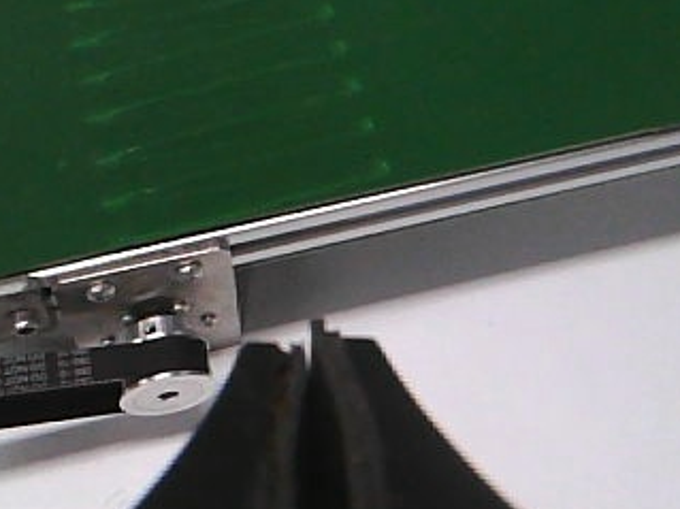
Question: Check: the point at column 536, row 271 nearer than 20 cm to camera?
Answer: No

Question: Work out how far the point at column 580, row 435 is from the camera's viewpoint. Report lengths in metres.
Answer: I'd estimate 0.332 m.

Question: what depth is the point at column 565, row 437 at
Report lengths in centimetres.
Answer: Roughly 33.2 cm.

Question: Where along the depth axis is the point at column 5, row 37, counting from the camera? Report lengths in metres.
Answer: The point at column 5, row 37 sits about 0.317 m away.

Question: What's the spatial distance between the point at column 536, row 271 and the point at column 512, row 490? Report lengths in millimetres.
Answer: I'd say 74 mm.

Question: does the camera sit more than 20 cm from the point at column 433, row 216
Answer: Yes

